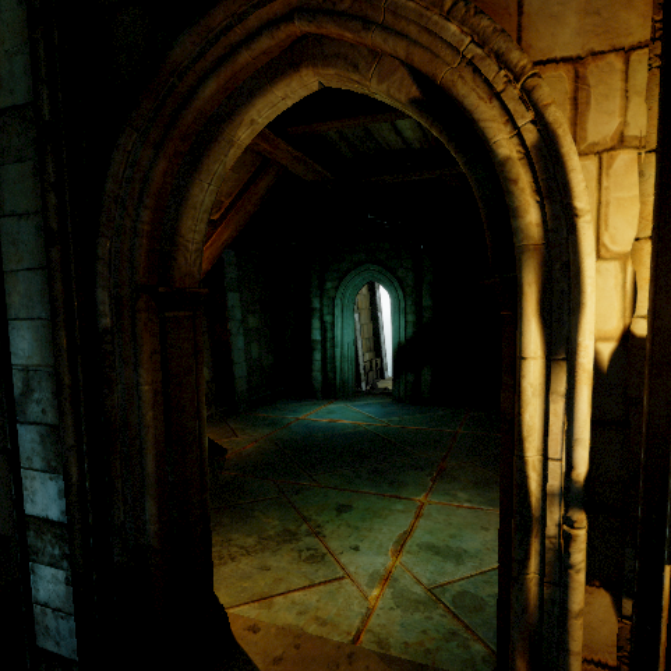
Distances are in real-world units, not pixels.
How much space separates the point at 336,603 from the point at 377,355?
19.5 m

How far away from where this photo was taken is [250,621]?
3.35m

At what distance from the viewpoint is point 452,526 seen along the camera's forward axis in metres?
5.96

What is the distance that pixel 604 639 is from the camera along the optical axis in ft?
6.23

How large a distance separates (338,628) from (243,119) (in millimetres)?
4302

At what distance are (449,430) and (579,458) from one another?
30.2 ft

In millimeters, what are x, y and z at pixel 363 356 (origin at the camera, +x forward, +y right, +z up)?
(20828, 1359, -1032)

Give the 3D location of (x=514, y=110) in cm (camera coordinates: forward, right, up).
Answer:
(191, 77, 95)

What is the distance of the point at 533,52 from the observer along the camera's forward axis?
189 centimetres

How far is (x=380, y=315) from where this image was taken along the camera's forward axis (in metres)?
23.9

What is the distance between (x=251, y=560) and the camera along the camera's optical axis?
5313 millimetres

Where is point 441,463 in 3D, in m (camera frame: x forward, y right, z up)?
(8.39, 2.05, -2.48)

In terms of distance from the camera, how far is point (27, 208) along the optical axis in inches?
112

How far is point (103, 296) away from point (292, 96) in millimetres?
1653

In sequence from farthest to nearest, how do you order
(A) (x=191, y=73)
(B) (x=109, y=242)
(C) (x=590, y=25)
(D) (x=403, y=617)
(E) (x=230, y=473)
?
(E) (x=230, y=473)
(D) (x=403, y=617)
(B) (x=109, y=242)
(A) (x=191, y=73)
(C) (x=590, y=25)

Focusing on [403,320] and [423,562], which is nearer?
[423,562]

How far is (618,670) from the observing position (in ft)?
6.18

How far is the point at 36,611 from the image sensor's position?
3.11m

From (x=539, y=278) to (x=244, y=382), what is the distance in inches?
480

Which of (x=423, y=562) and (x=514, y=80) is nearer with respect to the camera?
(x=514, y=80)

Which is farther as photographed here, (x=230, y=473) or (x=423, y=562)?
(x=230, y=473)

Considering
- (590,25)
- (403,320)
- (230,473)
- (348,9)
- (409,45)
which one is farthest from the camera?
(403,320)

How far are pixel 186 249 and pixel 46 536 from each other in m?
2.13
